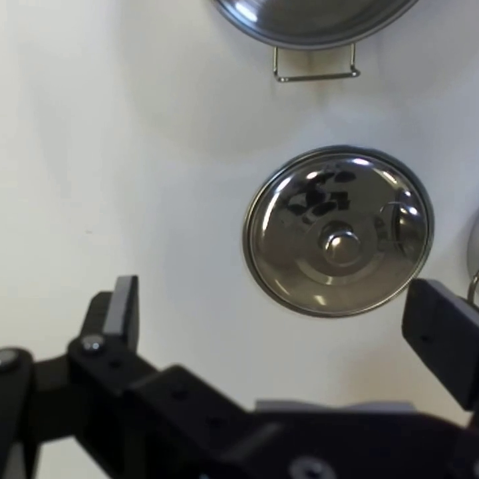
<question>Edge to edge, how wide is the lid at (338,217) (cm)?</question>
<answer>9.3 centimeters</answer>
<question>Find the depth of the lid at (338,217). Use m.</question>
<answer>0.243 meters</answer>
